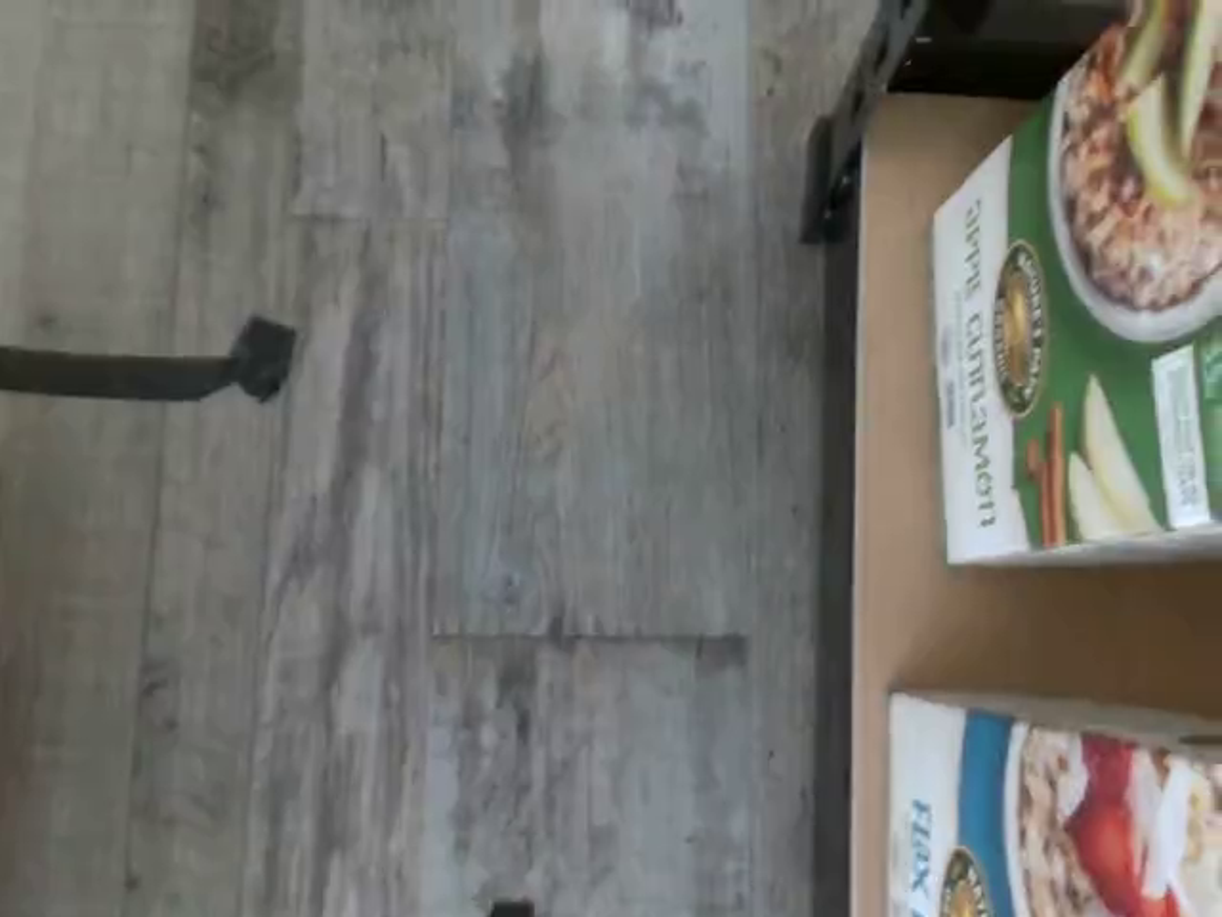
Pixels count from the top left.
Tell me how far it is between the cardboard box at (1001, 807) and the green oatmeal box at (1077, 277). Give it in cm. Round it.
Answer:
Approximately 13 cm.
